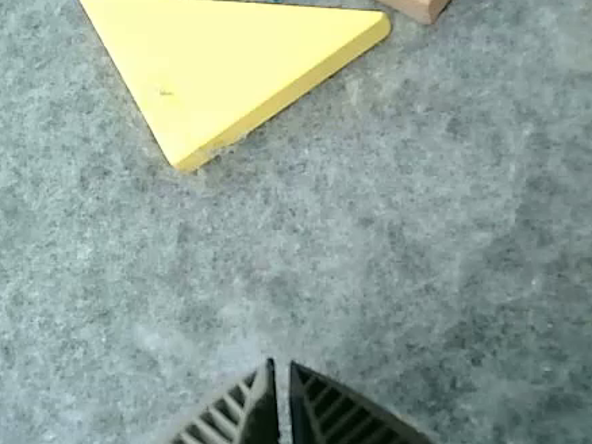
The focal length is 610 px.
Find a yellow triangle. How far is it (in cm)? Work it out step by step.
Pixel: (223, 62)
Edge pixels: (224, 149), (234, 2)
Apparent size = √((234 − 224)² + (149 − 2)²) = 147 px
Actual size ≈ 3.8 cm
Distance from the camera = focal length × actual size ÷ apparent size = 610 × 3.8 ÷ 147 = 15.8 cm
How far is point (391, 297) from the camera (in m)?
0.142
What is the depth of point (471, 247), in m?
0.140
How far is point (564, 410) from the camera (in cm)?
13.0
